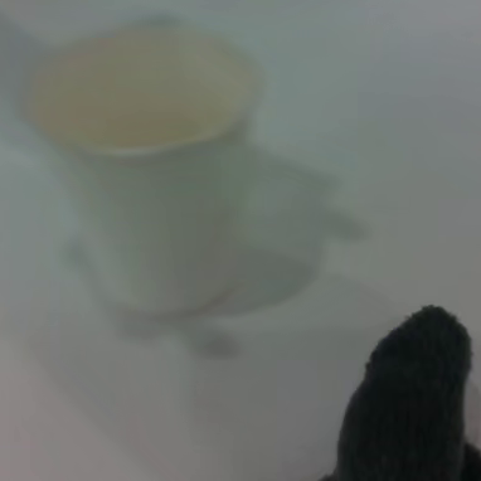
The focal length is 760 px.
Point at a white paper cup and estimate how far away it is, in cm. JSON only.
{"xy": [144, 106], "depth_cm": 26.8}
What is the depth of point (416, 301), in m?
0.27
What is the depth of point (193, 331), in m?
0.27
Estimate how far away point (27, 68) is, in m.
0.42
